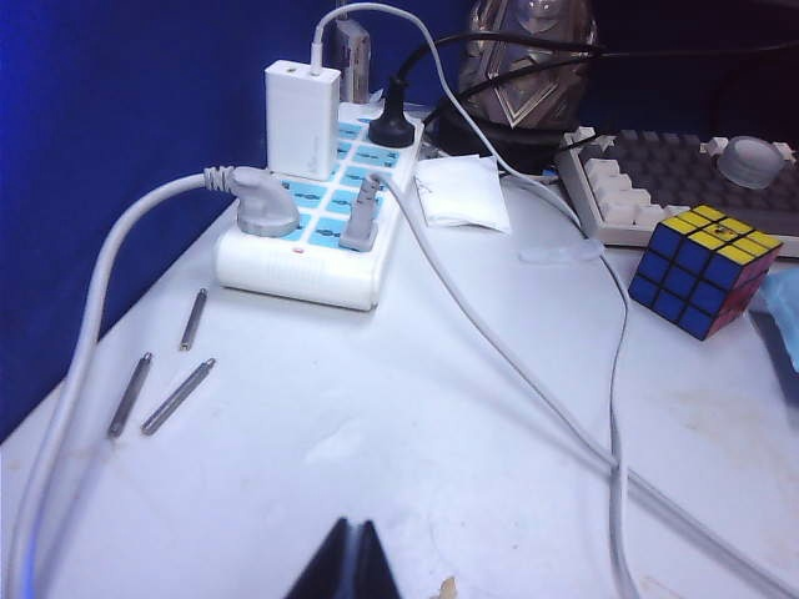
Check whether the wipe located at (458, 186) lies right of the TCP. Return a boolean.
true
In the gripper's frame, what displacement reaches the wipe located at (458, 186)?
46 millimeters to the right; 66 millimeters down; 397 millimeters forward
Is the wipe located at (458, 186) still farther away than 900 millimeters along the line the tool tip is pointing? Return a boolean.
false
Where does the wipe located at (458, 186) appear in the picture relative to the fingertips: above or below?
above
